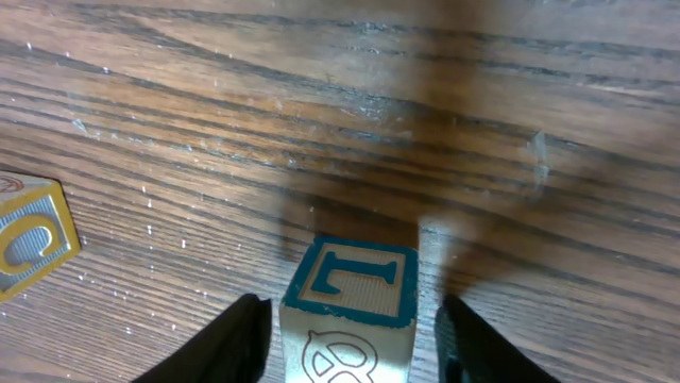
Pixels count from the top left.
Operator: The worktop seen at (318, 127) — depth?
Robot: I'd estimate 0.087 metres.
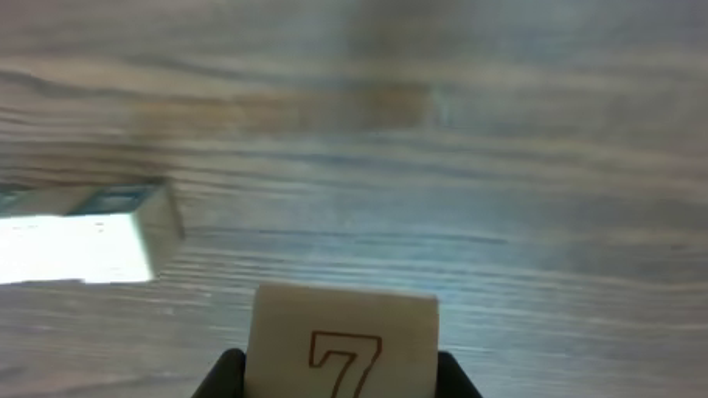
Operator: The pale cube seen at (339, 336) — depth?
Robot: I'd estimate 0.081 metres.
